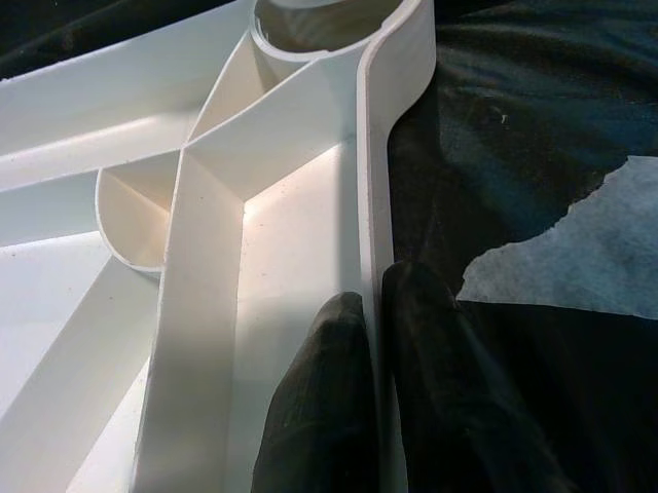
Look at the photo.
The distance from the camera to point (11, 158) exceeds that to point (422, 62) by 137 millimeters.
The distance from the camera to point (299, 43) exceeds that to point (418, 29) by 32 millimeters.
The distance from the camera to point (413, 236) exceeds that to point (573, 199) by 22 millimeters.
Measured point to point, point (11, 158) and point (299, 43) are 223 millimeters apart.
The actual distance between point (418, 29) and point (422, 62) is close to 9 millimeters.
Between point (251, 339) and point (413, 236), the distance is 62 millimeters.
